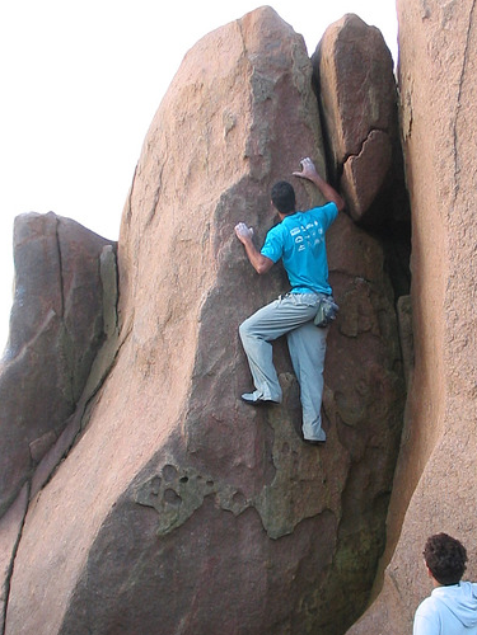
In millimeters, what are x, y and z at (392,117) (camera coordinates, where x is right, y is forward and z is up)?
(934, 5668, 1212)

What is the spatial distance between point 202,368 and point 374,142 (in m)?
1.75

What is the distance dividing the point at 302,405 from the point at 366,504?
0.70 metres

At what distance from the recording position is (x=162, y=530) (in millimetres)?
4683

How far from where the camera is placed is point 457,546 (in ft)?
11.5

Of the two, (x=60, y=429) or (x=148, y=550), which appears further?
(x=60, y=429)

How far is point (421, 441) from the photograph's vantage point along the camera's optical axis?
5033 millimetres

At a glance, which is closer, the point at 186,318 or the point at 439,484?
the point at 439,484

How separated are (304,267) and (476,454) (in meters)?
1.44

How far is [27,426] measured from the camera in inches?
242

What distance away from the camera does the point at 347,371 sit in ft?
17.5

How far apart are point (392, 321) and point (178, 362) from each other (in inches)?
52.7

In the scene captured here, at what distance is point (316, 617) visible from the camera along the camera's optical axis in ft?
16.1

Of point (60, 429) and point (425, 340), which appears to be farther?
point (60, 429)

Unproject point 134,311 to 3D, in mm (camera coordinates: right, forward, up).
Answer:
(-664, 5967, 35)

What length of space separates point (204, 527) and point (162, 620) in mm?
507

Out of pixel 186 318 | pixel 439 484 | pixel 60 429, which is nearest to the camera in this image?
pixel 439 484

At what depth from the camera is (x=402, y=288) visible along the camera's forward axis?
5.67 meters

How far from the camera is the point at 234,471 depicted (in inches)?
190

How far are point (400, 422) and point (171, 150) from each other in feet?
7.35

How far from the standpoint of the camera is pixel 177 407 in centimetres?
491

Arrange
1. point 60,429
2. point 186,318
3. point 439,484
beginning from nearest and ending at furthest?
point 439,484, point 186,318, point 60,429

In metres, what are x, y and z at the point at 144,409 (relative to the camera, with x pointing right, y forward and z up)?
(-0.53, 5.26, -0.52)
